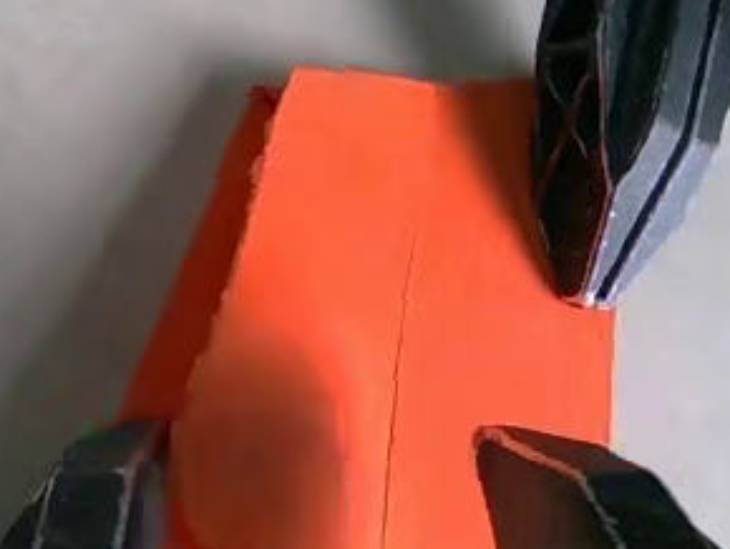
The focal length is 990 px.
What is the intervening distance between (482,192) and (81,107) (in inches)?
2.54

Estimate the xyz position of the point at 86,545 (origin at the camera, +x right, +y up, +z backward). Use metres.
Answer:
(-0.020, -0.020, -0.069)

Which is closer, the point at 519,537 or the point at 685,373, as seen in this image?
the point at 519,537

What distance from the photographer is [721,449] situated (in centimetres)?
18.4

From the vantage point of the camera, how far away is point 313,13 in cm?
16.6

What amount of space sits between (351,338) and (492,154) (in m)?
0.053

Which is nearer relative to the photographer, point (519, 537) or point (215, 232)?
point (519, 537)

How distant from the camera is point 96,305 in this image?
117 millimetres

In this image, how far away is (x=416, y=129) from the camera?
0.155 m

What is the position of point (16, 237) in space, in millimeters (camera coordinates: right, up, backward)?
(-41, 4, -114)

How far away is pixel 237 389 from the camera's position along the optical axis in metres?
0.111

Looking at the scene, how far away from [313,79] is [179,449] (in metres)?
0.064

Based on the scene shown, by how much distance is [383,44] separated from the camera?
0.176 metres

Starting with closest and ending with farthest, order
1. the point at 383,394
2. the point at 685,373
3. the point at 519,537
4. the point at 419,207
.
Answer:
the point at 519,537 → the point at 383,394 → the point at 419,207 → the point at 685,373

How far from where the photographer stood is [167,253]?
127 mm

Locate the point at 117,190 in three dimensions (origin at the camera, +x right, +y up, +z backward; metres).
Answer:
(-0.032, 0.011, -0.126)

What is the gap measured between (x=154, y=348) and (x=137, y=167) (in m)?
0.026

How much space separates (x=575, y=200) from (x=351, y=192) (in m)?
0.039

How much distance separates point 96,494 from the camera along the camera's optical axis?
0.245 ft

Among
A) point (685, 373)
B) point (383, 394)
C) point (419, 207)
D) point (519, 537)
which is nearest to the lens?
point (519, 537)

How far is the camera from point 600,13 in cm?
15.0

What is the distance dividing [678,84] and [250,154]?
0.205 ft
